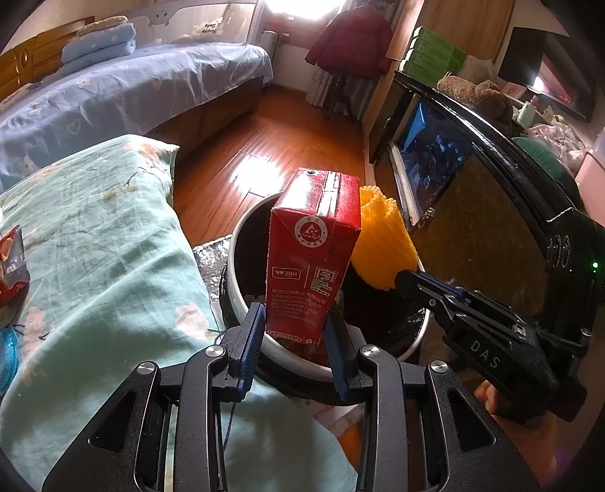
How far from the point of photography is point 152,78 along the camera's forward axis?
17.97 inches

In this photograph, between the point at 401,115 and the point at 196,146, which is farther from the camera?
the point at 196,146

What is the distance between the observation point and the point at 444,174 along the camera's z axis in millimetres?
482

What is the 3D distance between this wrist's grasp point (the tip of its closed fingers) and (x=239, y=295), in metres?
0.05

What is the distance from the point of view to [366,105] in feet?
5.68

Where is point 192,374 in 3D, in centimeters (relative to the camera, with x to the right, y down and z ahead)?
(-3.3, 4.2, 6.5)

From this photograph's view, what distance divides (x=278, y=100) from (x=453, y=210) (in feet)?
6.45

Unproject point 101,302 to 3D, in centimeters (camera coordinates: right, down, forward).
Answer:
(-11.2, 3.1, 10.2)

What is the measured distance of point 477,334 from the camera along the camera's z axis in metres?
0.08

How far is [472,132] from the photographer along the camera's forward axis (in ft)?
1.07

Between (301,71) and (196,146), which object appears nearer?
(196,146)

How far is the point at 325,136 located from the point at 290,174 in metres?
0.64

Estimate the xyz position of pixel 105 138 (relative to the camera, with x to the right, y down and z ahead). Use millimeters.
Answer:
(-463, -274, 394)

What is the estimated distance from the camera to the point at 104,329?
9.7 cm

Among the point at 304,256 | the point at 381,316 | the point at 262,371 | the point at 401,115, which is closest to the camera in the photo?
the point at 304,256

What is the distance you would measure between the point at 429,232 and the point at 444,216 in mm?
54

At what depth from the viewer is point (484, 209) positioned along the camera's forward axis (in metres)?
0.28

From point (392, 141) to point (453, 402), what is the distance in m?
1.10

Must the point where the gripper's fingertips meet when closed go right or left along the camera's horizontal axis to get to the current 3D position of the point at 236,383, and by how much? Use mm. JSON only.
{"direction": "left", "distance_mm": 19}

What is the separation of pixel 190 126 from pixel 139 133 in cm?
33.2

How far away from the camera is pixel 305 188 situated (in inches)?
3.56

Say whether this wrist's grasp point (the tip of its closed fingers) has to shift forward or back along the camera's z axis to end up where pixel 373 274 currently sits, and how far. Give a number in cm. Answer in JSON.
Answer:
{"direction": "forward", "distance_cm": 3.7}

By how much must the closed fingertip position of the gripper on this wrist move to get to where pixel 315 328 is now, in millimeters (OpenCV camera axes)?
(13, 6, -17)

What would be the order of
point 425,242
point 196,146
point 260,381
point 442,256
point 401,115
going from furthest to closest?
point 196,146 > point 401,115 > point 425,242 > point 442,256 > point 260,381

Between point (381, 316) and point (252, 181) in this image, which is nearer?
point (381, 316)

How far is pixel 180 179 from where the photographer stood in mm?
906

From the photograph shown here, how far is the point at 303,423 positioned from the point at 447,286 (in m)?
0.14
